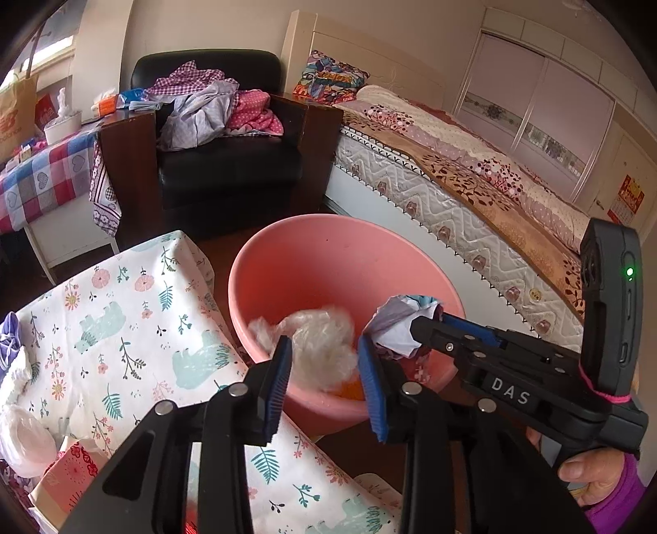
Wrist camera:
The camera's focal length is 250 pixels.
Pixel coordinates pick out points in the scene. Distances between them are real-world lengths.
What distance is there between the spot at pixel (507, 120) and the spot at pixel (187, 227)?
Around 310.3 cm.
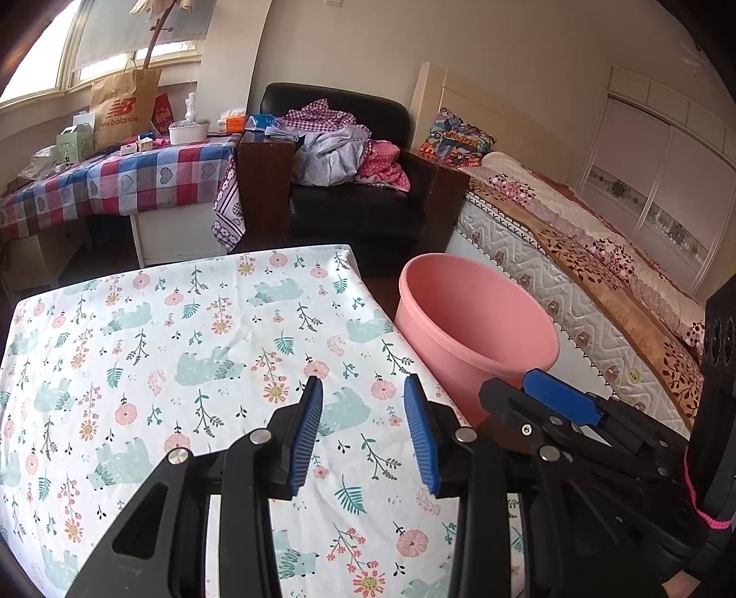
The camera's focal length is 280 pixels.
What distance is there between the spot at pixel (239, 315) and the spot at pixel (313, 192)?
Around 77.9 cm.
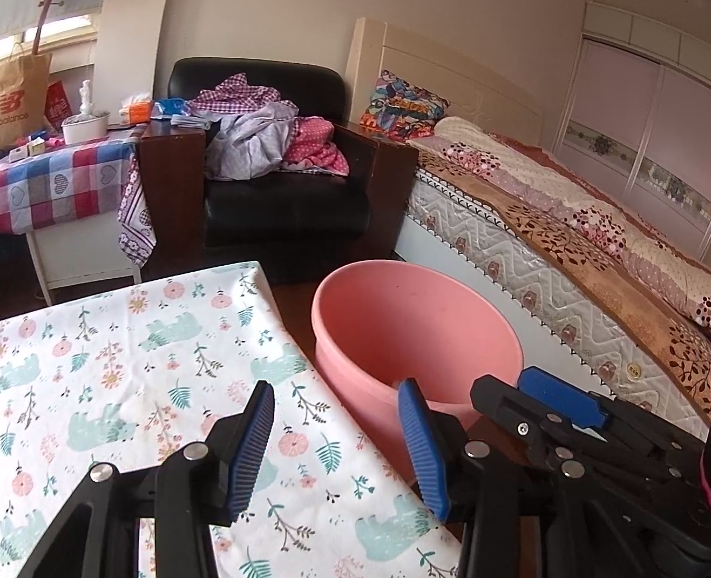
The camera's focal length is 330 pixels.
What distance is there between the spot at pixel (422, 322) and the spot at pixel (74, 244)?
Around 100.5 cm.
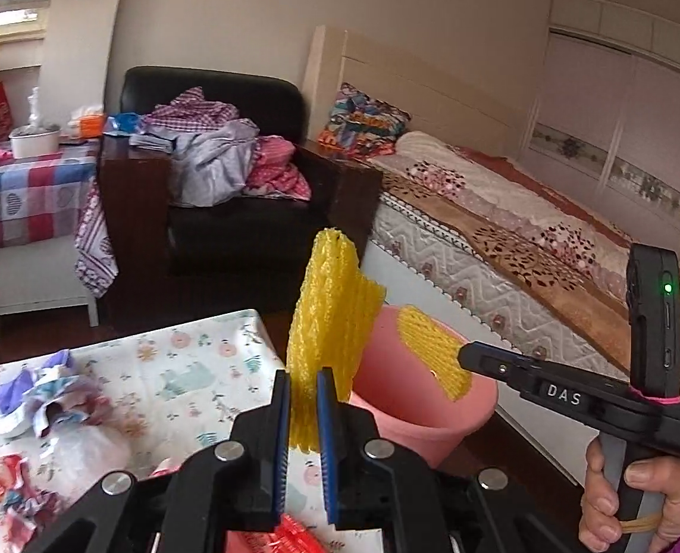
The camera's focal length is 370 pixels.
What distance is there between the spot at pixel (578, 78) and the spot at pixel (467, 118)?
Around 140.3 cm.
